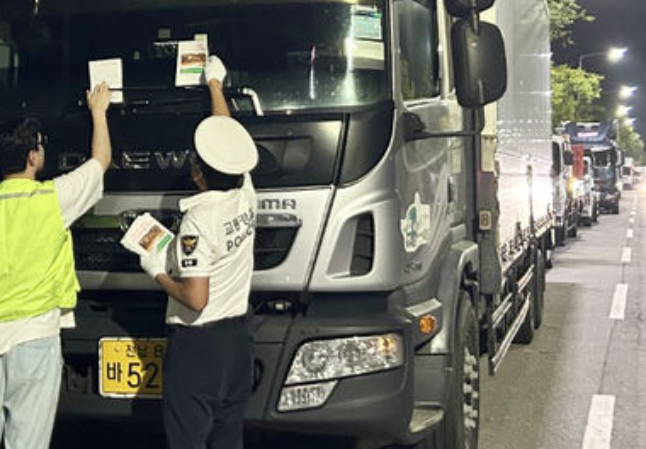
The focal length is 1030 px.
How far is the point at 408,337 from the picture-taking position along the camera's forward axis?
4.42 metres

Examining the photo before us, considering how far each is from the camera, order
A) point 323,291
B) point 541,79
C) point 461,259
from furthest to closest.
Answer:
1. point 541,79
2. point 461,259
3. point 323,291

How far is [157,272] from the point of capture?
3.84 m

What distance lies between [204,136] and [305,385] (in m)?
1.15

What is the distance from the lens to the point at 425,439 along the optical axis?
500 cm

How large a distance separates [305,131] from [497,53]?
3.64 ft

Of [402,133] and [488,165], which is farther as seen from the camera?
[488,165]

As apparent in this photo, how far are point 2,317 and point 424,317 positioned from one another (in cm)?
176

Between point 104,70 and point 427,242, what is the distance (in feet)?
5.46

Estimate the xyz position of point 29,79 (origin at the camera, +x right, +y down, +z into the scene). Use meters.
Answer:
(-1.36, -0.68, 5.00)

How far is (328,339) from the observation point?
434cm

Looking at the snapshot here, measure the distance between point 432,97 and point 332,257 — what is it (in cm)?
115

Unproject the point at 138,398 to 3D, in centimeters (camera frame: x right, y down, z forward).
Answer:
(-78, 74, 453)

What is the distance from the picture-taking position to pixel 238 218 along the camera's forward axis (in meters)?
3.92

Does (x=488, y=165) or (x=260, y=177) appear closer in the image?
(x=260, y=177)

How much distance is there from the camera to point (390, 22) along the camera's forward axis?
4.58 meters

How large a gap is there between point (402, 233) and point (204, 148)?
39.9 inches

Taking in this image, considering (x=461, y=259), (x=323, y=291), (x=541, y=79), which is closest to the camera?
(x=323, y=291)

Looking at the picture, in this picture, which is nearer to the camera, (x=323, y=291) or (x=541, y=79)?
(x=323, y=291)

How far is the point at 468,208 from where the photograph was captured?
5834 mm

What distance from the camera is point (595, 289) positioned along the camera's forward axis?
47.3 ft

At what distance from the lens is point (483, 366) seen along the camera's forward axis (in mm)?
8622

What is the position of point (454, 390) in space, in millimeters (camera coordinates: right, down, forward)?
(625, 786, 4867)
